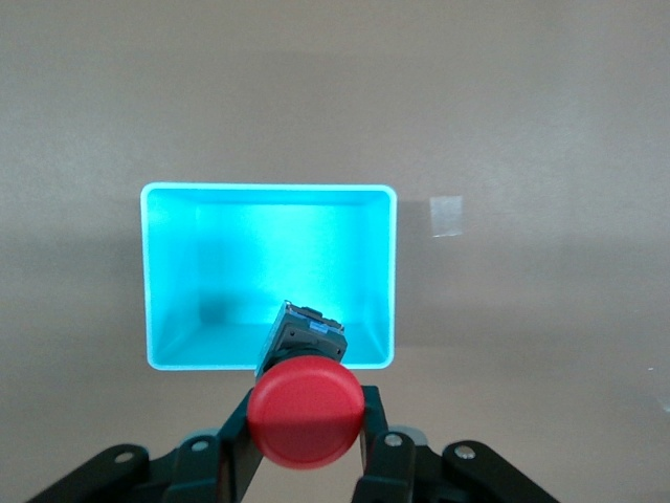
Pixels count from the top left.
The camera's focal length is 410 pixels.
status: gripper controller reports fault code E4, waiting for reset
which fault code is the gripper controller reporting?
The gripper controller is reporting fault code E4.
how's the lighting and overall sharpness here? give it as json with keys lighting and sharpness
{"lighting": "fairly even, with soft shadows", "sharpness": "mostly clear"}
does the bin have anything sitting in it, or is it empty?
looks empty
what is distance of pixel (95, 341) to the camera
[cm] Answer in JSON.
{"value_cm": 30.5}
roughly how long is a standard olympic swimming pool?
An olympic swimming pool is 50 metres long.
What is the true 3D distance from pixel (473, 268) to the red button @ (307, 411)? [cm] Answer in JSON.
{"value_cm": 21.5}
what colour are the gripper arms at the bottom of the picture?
black
